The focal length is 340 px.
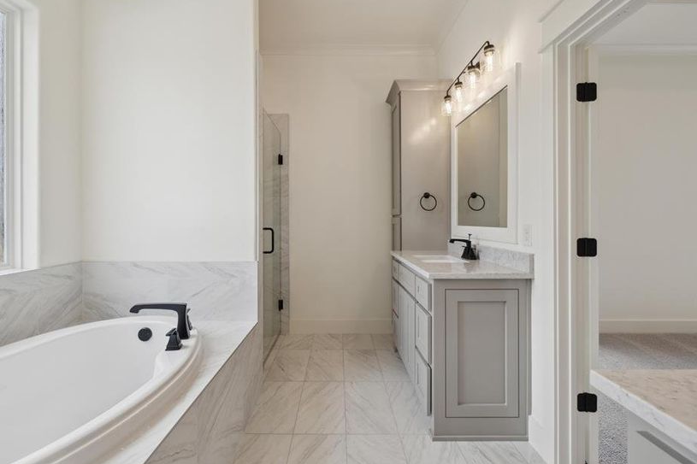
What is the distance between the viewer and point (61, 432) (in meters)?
1.43

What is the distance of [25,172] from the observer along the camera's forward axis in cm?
175

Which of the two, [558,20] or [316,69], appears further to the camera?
[316,69]

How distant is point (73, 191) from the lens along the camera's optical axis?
2.01 metres

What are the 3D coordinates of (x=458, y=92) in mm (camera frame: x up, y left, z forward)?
(1104, -870, 2661)

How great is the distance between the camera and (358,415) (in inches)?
80.0

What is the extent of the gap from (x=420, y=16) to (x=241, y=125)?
1965mm

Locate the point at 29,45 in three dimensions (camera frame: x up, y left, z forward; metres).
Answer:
(0.99, 1.69, 1.74)

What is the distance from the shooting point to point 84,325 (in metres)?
1.72

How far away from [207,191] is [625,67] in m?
3.94

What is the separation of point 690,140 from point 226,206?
13.9 feet

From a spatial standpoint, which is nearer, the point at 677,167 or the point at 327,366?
the point at 327,366

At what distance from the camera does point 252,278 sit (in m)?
2.11

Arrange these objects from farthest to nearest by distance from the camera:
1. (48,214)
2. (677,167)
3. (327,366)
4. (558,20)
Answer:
(677,167) > (327,366) > (48,214) > (558,20)

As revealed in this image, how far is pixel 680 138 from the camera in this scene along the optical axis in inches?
128

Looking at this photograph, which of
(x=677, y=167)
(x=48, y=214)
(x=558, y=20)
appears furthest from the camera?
(x=677, y=167)

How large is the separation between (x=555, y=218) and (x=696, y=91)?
3.16 meters

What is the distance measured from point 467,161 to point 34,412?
283 centimetres

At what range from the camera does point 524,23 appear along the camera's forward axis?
1.78 m

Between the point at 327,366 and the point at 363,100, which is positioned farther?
the point at 363,100

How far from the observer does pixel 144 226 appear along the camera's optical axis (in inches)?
82.5

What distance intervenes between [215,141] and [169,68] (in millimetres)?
530

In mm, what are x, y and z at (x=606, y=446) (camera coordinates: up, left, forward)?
(-1053, -1269, 1721)
